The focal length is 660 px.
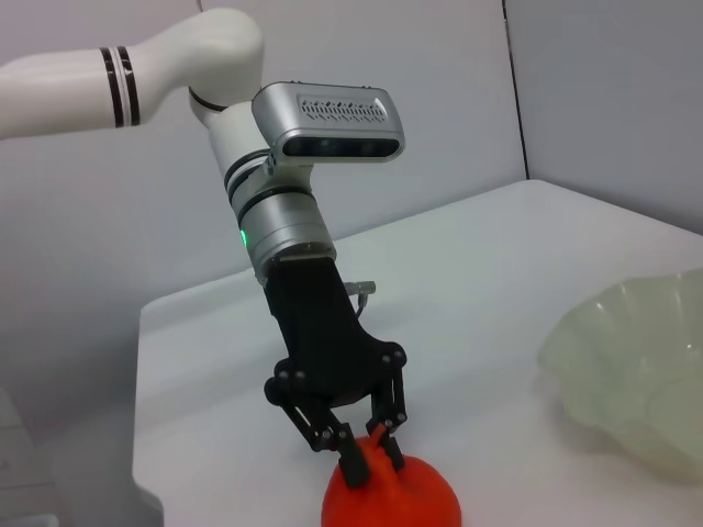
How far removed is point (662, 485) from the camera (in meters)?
0.41

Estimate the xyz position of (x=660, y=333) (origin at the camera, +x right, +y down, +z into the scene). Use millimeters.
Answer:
(233, 52, 517)

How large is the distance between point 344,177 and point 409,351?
0.37 metres

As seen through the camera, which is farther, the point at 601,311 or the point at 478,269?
the point at 478,269

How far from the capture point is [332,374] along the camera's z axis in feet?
1.31

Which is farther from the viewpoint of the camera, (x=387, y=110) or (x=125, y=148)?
(x=125, y=148)

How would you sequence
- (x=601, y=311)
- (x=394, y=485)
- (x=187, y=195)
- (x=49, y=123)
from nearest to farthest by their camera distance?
1. (x=394, y=485)
2. (x=49, y=123)
3. (x=601, y=311)
4. (x=187, y=195)

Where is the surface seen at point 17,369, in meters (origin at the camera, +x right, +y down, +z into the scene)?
(-0.444, 0.136, 0.873)

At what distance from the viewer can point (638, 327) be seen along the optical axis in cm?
51.8

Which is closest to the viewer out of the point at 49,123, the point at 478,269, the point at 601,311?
the point at 49,123

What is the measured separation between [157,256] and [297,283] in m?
0.50

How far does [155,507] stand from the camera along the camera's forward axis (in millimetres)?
509

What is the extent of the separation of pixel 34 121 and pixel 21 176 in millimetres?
390

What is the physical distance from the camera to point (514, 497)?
43.0cm

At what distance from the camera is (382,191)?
3.132 ft

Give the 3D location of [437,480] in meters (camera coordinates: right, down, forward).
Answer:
(0.049, 0.132, 0.411)

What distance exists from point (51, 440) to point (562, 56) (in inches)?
33.49

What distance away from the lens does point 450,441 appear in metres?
0.49

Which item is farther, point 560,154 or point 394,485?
point 560,154

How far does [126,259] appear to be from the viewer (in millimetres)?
868

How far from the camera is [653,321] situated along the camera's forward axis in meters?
0.52

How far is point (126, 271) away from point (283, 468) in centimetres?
46.2
